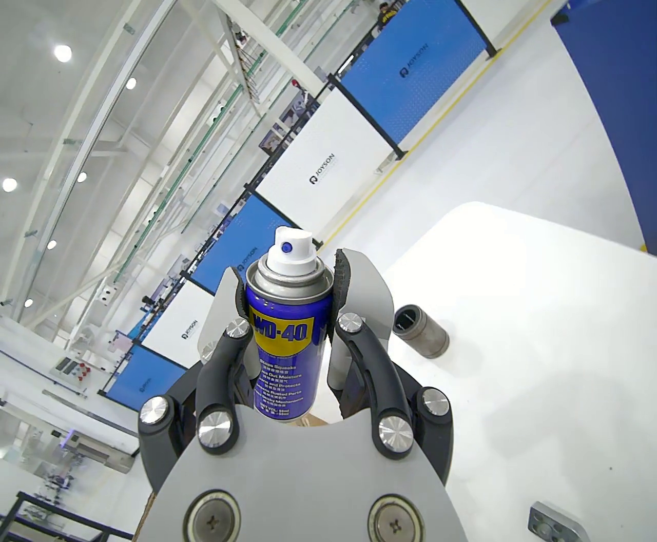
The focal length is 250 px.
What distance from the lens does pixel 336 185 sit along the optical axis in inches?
108.99

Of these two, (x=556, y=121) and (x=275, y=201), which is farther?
(x=275, y=201)

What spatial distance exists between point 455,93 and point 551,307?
10.260 feet

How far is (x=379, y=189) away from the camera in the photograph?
278.7cm

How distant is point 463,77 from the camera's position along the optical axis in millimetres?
2390

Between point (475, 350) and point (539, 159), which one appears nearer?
point (475, 350)

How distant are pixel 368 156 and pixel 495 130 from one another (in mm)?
1241

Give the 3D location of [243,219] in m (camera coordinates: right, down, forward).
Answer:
(-0.795, -0.543, 2.878)

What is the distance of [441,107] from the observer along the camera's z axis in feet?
8.181

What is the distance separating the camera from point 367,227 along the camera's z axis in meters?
2.460

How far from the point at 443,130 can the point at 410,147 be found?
354mm

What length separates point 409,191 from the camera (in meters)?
2.208

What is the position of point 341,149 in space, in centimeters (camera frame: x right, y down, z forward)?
(31.0, -127.0, 262.9)

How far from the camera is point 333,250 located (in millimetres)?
2782

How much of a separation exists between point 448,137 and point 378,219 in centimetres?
100.7

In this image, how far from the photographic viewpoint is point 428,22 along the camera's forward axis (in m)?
2.194

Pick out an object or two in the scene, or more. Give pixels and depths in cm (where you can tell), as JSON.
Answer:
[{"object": "metal cylinder", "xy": [422, 331], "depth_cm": 32.5}, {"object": "blue spray can", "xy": [286, 334]}]

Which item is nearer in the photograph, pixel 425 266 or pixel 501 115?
pixel 425 266
